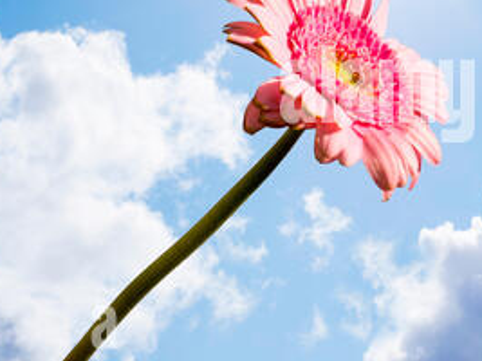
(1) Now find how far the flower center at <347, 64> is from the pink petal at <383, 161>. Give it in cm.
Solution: 6.3 cm
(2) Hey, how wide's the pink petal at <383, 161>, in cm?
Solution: 1.1 cm
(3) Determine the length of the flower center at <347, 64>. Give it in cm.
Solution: 5.5 cm
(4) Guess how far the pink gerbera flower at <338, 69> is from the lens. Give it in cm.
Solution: 39.0 cm
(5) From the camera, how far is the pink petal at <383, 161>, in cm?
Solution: 34.5 cm
